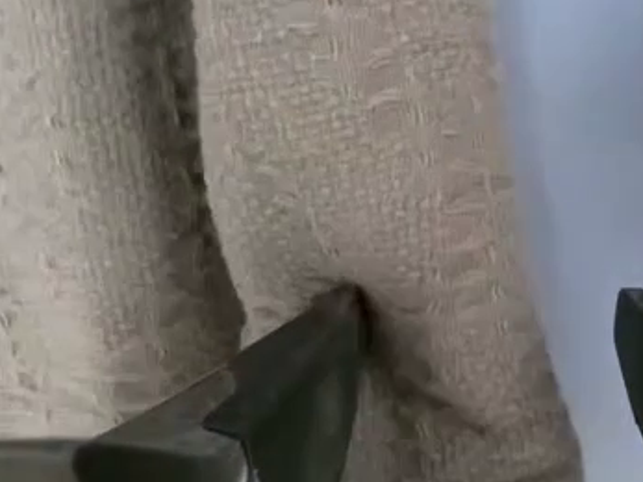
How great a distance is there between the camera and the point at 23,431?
0.456ft

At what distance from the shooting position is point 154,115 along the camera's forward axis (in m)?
0.13

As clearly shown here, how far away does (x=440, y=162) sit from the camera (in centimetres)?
10.4

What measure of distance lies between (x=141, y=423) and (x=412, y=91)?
0.222 ft

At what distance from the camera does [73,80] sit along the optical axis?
0.12m

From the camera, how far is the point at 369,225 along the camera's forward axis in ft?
0.35

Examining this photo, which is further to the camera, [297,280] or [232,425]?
[297,280]

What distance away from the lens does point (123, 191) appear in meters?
0.13

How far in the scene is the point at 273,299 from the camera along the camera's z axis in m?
0.12

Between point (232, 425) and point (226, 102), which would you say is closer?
point (232, 425)

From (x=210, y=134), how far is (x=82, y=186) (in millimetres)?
29

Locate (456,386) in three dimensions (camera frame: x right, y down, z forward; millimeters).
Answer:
(25, 27, 108)

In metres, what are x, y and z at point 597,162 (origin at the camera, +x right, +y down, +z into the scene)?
(0.055, -0.016, 0.112)

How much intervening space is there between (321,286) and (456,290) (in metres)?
0.03

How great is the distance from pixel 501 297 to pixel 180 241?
65 mm

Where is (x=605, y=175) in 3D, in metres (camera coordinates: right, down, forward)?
(0.056, -0.013, 0.112)

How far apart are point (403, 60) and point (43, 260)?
8.3 cm

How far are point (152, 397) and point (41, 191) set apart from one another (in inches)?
1.84

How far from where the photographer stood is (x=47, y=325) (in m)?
0.14

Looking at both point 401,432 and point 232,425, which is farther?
point 401,432

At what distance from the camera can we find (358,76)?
0.346 feet
